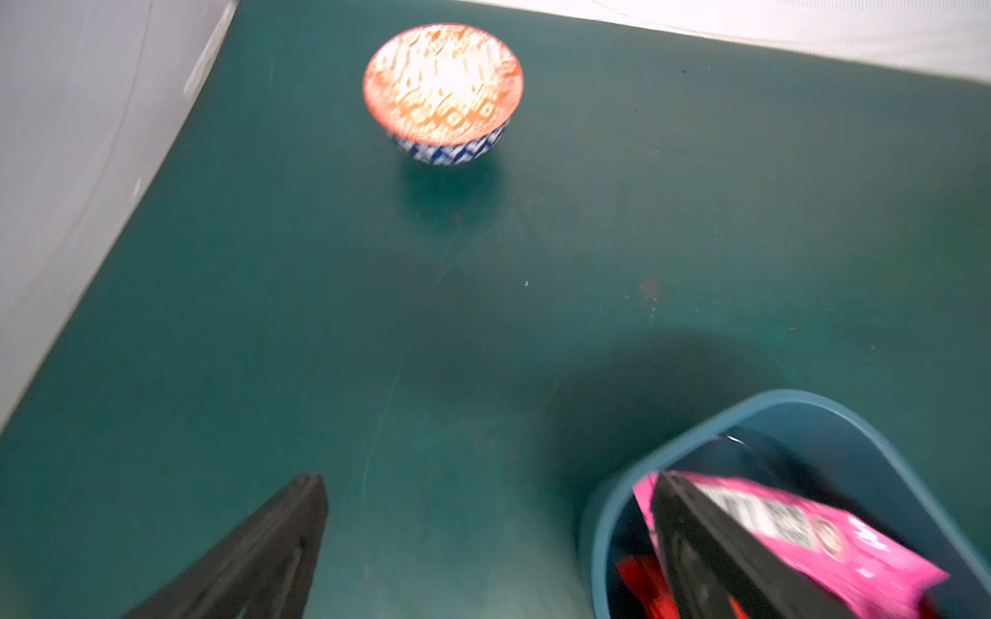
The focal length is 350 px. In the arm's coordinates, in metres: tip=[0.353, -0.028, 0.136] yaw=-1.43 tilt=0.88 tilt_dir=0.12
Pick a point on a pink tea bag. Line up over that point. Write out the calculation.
Pink tea bag: pixel (872, 572)
Spot straight below the gripper: (487, 480)
Offset right in the picture ≈ 0.165 m
Offset up in the picture ≈ -0.032 m
Picture right, in the arm's axes = (cos(yaw), sin(yaw)) = (cos(-1.43), sin(-1.43)) = (0.140, -0.990)
Picture up, in the arm's axes = (-sin(yaw), cos(yaw)) = (0.990, 0.140)
Move = offset right * picture right + offset up * picture up = 0.165 * (0.140, -0.990) + (-0.032) * (0.990, 0.140) = (-0.009, -0.168) m
New position = tip + move = (0.353, -0.028) + (-0.009, -0.168) = (0.344, -0.196) m
Length of the move = sqrt((-0.009)^2 + (-0.168)^2) = 0.168 m
Already lined up (within 0.02 m)? 0.168 >= 0.02, so no
